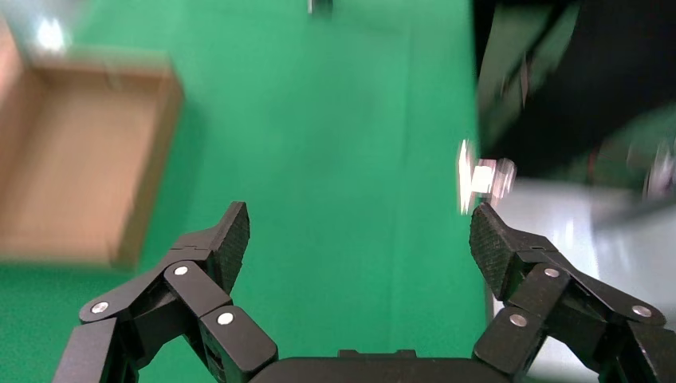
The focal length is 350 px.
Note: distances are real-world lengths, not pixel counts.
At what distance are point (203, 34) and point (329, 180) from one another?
11.63 inches

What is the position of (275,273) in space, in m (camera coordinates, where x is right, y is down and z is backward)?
(-0.071, 0.086, -0.386)

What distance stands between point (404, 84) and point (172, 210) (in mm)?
346

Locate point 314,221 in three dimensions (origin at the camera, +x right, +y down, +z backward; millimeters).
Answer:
(-29, 30, -410)

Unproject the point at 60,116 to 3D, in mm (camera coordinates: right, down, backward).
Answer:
(-355, -101, -438)

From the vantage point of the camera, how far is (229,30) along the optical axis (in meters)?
0.509

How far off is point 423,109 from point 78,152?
1.459 feet

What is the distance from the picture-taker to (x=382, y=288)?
38.7 centimetres

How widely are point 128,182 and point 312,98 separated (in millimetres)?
252

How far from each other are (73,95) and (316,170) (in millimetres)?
336

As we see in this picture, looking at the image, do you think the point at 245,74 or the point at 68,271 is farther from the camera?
the point at 245,74

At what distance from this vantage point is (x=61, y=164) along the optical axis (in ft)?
1.367

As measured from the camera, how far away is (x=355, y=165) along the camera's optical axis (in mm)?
439

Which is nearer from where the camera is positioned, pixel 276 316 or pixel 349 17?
pixel 276 316

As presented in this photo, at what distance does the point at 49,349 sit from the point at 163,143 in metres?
0.241

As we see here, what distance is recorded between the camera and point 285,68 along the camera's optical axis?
48.9 cm

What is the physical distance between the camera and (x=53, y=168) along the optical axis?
0.414m

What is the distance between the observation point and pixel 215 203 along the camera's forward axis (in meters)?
0.411

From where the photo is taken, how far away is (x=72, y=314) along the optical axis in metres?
0.355

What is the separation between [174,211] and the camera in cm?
40.4
